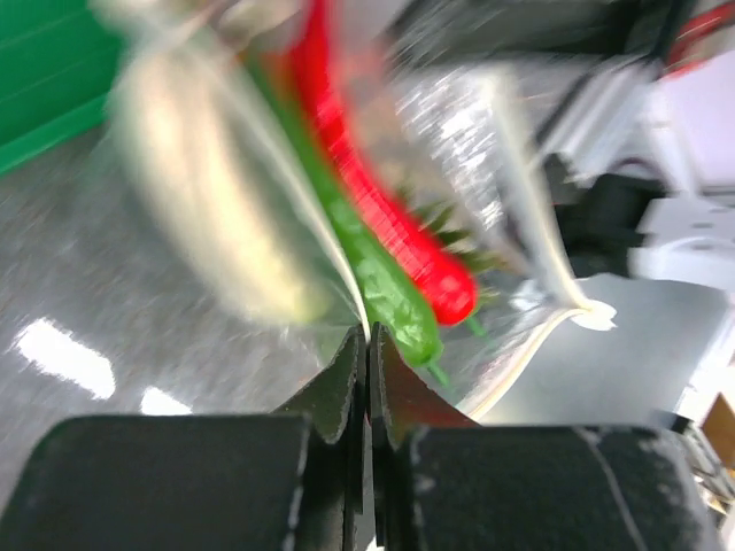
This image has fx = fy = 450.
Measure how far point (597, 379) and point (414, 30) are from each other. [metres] My estimate is 0.598 metres.
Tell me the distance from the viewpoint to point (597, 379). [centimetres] Close to 61.6 centimetres.
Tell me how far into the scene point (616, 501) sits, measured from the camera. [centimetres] Close to 3.0 centimetres.
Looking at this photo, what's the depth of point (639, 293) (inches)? Roughly 25.2 inches.
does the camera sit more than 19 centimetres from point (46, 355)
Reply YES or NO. YES
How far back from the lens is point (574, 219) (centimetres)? 40.0 centimetres from the camera.
